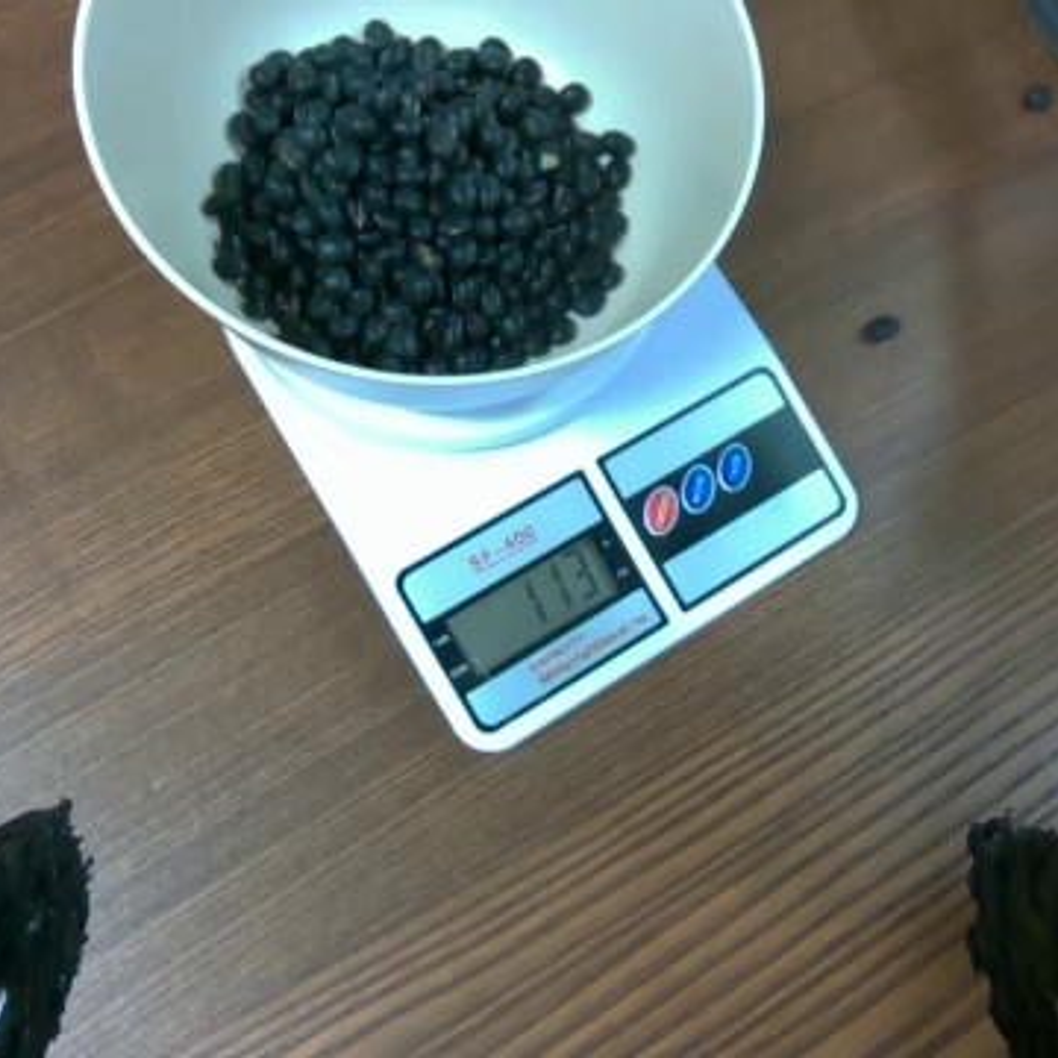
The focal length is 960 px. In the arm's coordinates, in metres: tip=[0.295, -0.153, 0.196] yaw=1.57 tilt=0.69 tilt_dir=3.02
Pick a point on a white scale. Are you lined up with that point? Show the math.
White scale: at (556, 548)
Spot straight below the gripper: (478, 790)
Error right in the picture ≈ 0.022 m
Error up in the picture ≈ 0.073 m
Picture right, in the arm's axes = (cos(yaw), sin(yaw)) = (cos(1.57), sin(1.57)) = (0.001, 1.000)
Picture up, in the arm's axes = (-sin(yaw), cos(yaw)) = (-1.000, 0.001)
Move = error right × picture right + error up × picture up = 0.022 × (0.001, 1.000) + 0.073 × (-1.000, 0.001) = (-0.073, 0.022) m
Target = tip + move = (0.295, -0.153) + (-0.073, 0.022) = (0.222, -0.131) m
Length of the move = √((-0.073)² + 0.022²) = 0.076 m
Lined up (within 0.02 m)? 0.076 ≥ 0.02, so no
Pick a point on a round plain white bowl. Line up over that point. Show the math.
Round plain white bowl: at (659, 54)
Spot straight below the gripper: (478, 790)
Error right in the picture ≈ 0.046 m
Error up in the picture ≈ 0.210 m
Picture right, in the arm's axes = (cos(yaw), sin(yaw)) = (cos(1.57), sin(1.57)) = (0.001, 1.000)
Picture up, in the arm's axes = (-sin(yaw), cos(yaw)) = (-1.000, 0.001)
Move = error right × picture right + error up × picture up = 0.046 × (0.001, 1.000) + 0.210 × (-1.000, 0.001) = (-0.210, 0.046) m
Target = tip + move = (0.295, -0.153) + (-0.210, 0.046) = (0.085, -0.107) m
Length of the move = √((-0.210)² + 0.046²) = 0.215 m
Lined up to begin with (within 0.02 m)? 0.215 ≥ 0.02, so no
